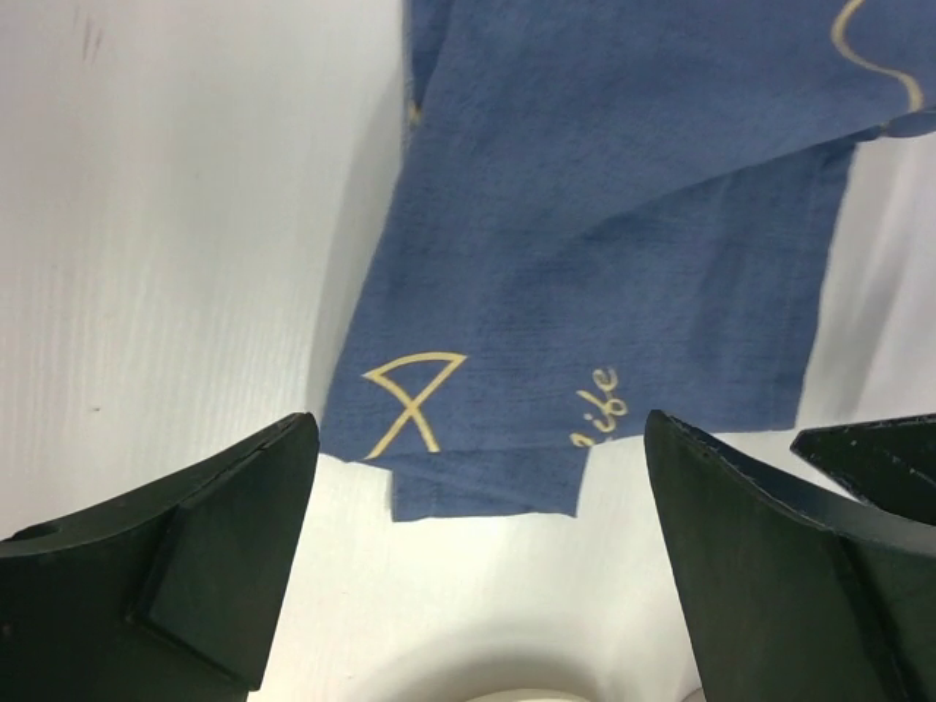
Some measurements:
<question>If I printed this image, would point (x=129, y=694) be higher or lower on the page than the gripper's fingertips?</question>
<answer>lower</answer>
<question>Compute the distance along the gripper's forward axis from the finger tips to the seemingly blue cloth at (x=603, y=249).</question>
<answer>14.2 cm</answer>
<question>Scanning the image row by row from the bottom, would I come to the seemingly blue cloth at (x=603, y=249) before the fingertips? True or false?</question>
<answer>false</answer>
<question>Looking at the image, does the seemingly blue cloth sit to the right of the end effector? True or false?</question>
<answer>true</answer>
